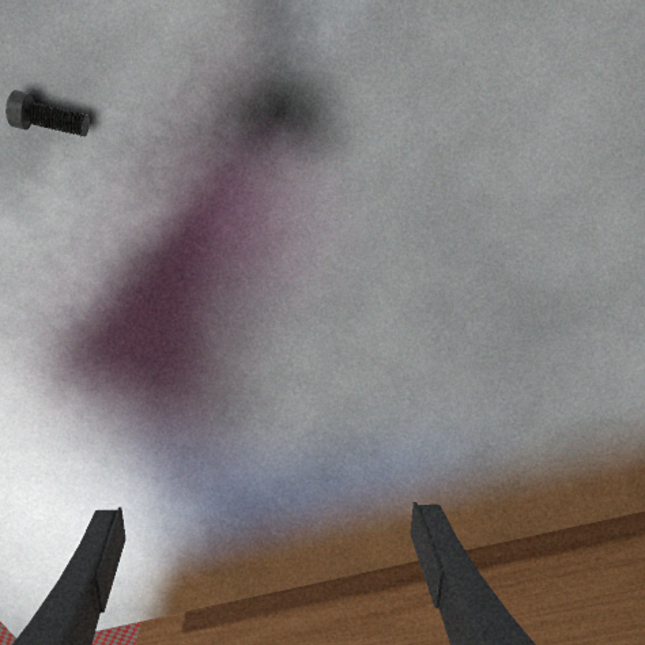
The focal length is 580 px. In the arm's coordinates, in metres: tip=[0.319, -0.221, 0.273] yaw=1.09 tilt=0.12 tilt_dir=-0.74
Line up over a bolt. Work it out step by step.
Bolt: at (44, 114)
Where the gripper would land: (273, 234)
Offset right in the picture: about -0.099 m
Offset up in the picture: about 0.059 m
Picture right, in the arm's axes = (cos(yaw), sin(yaw)) = (cos(1.09), sin(1.09)) = (0.462, 0.887)
Picture up, in the arm's axes = (-sin(yaw), cos(yaw)) = (-0.887, 0.462)
Move = offset right * picture right + offset up * picture up = -0.099 * (0.462, 0.887) + 0.059 * (-0.887, 0.462) = (-0.098, -0.061) m
Goal = tip + move = (0.319, -0.221) + (-0.098, -0.061) = (0.221, -0.282) m
Length of the move = sqrt((-0.098)^2 + (-0.061)^2) = 0.115 m
Lined up before the move (within 0.02 m)? 0.115 >= 0.02, so no
